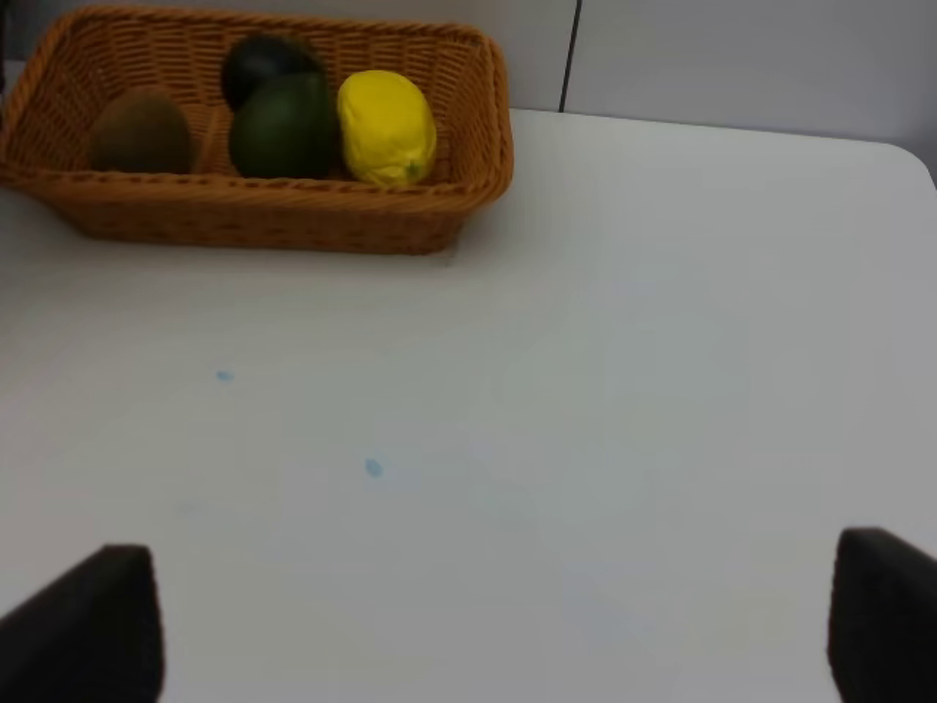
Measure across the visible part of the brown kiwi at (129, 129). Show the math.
Physical size: about 5.7 cm
Edges: (92, 128), (190, 131)
Size in pixels = sqrt((190 - 92)^2 + (131 - 128)^2) = 98 px
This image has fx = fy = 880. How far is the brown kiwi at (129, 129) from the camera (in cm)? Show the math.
Depth = focal length * physical size / size in pixels = 880 * 5.7 / 98 = 51.2 cm
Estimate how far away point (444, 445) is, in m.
0.47
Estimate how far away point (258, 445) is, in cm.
45.6
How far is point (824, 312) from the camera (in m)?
0.56
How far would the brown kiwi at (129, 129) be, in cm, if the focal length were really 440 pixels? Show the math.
Depth = focal length * physical size / size in pixels = 440 * 5.7 / 98 = 25.6 cm
